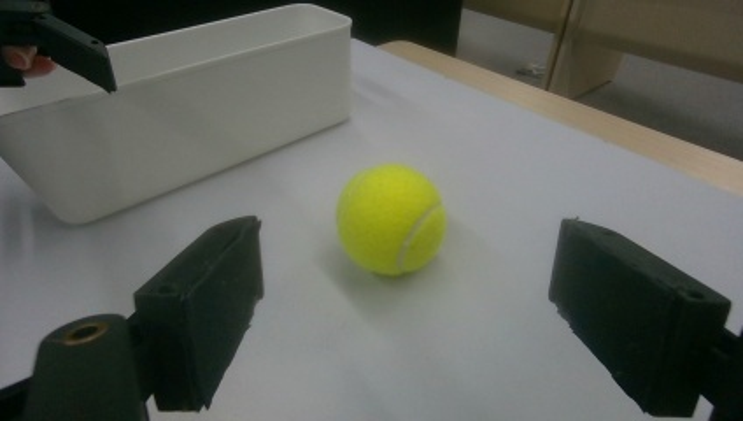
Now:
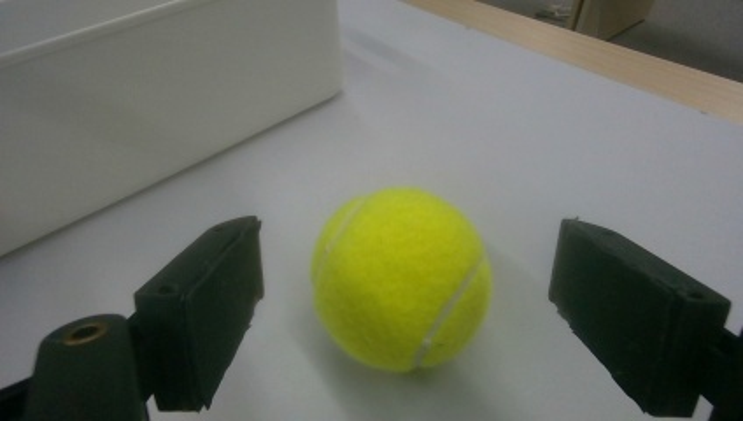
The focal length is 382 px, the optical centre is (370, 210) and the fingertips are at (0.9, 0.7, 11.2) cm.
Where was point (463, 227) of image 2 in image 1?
[428, 183]
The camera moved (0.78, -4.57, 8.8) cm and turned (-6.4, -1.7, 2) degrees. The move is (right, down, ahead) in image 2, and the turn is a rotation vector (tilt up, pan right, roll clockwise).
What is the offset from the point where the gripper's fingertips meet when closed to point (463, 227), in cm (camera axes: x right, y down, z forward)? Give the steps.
Match in image 1: (428, 183)
Lens distortion: small
Corrected for the turn = (428, 183) rotated by (6.4, 1.7, -2) degrees = (439, 137)
Parallax in y = 137 - 227 = -90 px
Pixels from centre = 137 - 210 = -73 px
Depth = (focal length * move down - pixels from centre * move ahead) / parallax = (382 * (-4.57) - (-73) * 8.8) / (-90) = (-1745.74 - (-642.4)) / (-90) = -1103.34 / (-90) = 12.3 cm
Right of the camera = (x - centre x) * depth / focal length = (463 - 370) * 12.3 / 382 = 3.0 cm
Down from the camera = (y - centre y) * depth / focal length = (227 - 210) * 12.3 / 382 = 0.5 cm
From the fingertips = (right, down, depth) - fingertips = (3.0, 0.5, 12.3) - (0.9, 0.7, 11.2) = (2.1, -0.2, 1.1) cm
Would closing now pinch that exact spot? maybe
